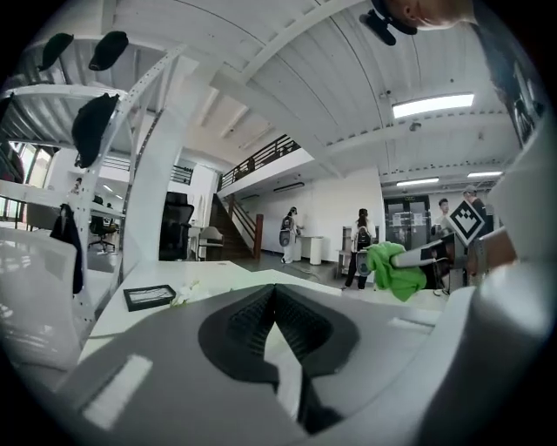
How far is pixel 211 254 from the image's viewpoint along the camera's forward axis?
270.7 cm

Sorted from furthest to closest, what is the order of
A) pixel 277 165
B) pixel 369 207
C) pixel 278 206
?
pixel 278 206 → pixel 277 165 → pixel 369 207

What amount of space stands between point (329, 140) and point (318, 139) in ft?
0.798

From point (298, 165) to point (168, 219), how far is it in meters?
2.808

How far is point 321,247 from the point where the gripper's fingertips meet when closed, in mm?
3541

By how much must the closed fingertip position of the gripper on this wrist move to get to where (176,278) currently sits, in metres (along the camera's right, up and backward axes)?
(-0.432, -0.197, -0.347)

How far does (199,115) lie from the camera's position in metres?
4.374

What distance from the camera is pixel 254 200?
18.407 ft

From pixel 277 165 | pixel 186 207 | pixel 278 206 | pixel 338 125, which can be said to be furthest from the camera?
pixel 278 206

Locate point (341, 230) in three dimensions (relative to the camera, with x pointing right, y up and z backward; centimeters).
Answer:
(176.6, -27.2, -325.3)

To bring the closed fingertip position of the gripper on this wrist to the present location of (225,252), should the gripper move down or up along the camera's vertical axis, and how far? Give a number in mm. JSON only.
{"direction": "down", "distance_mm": 823}

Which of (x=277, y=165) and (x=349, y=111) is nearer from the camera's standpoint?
(x=349, y=111)

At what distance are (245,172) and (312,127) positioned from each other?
3.675 meters

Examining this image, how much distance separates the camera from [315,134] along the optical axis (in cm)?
220.8

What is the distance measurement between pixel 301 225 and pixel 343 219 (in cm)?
126.9

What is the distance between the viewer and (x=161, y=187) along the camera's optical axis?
0.659 meters

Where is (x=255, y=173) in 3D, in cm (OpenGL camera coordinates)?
(-65.2, 154.3, -418.6)

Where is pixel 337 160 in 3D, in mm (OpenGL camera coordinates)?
(1537, 1473, -2902)

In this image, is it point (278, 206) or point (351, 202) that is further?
point (278, 206)

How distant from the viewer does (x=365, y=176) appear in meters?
2.988

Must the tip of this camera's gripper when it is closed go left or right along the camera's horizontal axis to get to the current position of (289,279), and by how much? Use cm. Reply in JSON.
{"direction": "right", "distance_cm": 4.6}

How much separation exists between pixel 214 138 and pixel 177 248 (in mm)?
6679

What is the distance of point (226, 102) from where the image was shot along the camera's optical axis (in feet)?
12.795

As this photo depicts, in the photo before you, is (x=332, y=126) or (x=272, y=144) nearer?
(x=332, y=126)

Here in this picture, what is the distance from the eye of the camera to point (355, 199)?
3114 millimetres

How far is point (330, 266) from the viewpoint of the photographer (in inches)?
119.38

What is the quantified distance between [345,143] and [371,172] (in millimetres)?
1332
